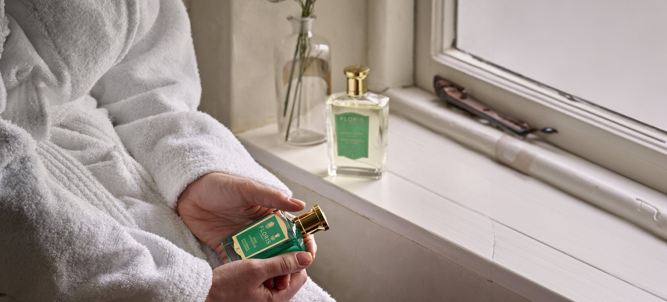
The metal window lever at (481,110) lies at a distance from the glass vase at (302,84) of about 23.9 cm.
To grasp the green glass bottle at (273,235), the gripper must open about 4.1 cm.
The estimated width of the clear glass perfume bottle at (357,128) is 7.0 cm.
